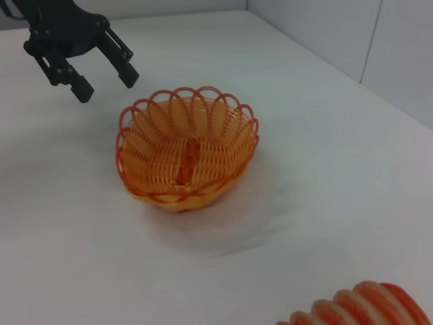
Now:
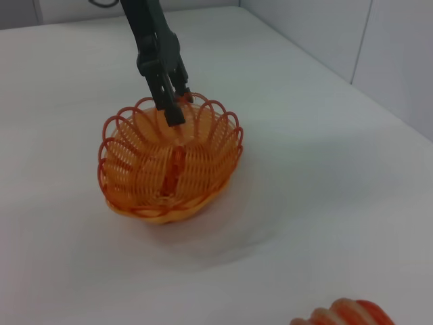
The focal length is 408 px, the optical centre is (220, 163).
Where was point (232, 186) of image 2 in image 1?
[246, 178]
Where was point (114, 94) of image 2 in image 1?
[124, 90]
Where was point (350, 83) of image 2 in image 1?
[359, 82]
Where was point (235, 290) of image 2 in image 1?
[254, 278]
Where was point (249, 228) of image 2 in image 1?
[265, 218]
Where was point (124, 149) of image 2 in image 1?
[139, 140]
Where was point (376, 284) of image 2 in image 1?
[395, 272]
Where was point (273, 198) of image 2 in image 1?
[288, 190]
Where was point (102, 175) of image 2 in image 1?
[120, 163]
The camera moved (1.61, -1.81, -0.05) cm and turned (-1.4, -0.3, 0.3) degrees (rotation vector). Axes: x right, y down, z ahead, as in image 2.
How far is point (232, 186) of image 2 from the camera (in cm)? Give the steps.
Match in image 1: (246, 178)
Lens distortion: small
With the camera's turn undone = (246, 178) rotated by (1.4, 0.3, -0.3) degrees = (248, 168)
Parallax in y = 168 - 186 = -18 px
Pixels from centre = 168 - 163 = 5 px
Depth = (focal length * move down - pixels from centre * move ahead) / parallax = (408 * (-1.81) - 5 * (-0.05)) / (-18) = (-738.48 - (-0.25)) / (-18) = -738.23 / (-18) = 41.0 cm
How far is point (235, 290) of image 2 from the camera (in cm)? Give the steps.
Match in image 1: (254, 278)
Lens distortion: small
With the camera's turn undone = (254, 278) rotated by (1.4, 0.3, -0.3) degrees = (256, 267)
Parallax in y = 267 - 290 = -23 px
Pixels from centre = 267 - 163 = 104 px
Depth = (focal length * move down - pixels from centre * move ahead) / parallax = (408 * (-1.81) - 104 * (-0.05)) / (-23) = (-738.48 - (-5.2)) / (-23) = -733.28 / (-23) = 31.9 cm
